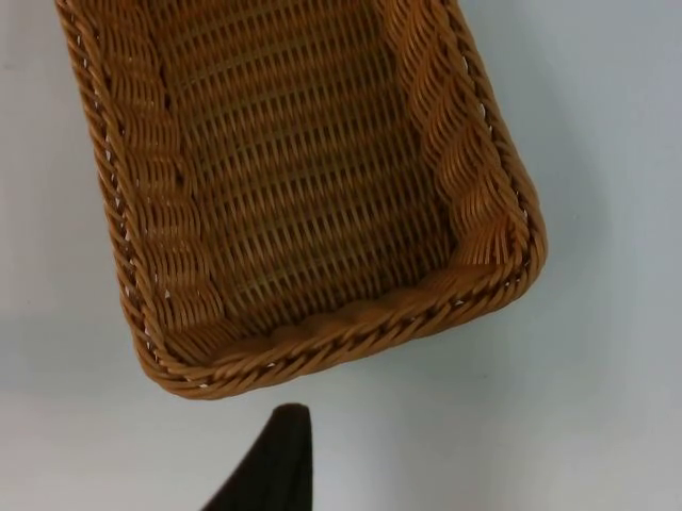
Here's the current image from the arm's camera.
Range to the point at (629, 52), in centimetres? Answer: Approximately 37.5 centimetres
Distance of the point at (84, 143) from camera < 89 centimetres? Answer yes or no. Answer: Yes
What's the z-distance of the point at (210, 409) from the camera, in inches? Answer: Approximately 13.8 inches
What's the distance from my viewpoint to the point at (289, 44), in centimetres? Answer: Approximately 37.2 centimetres
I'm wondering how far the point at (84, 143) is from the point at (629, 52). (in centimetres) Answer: Approximately 31.7 centimetres
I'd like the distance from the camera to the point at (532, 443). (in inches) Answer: Approximately 13.4 inches
